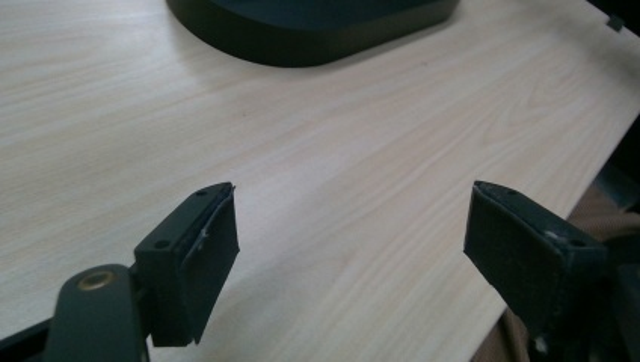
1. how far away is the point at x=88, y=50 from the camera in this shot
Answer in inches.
7.1 in
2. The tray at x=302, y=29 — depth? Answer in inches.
7.7 in
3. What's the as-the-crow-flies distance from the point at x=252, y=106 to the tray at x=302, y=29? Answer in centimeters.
5.5 cm
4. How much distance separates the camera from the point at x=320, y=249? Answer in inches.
6.2 in
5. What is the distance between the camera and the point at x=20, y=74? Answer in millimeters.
162 mm
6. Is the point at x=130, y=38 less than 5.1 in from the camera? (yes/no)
no
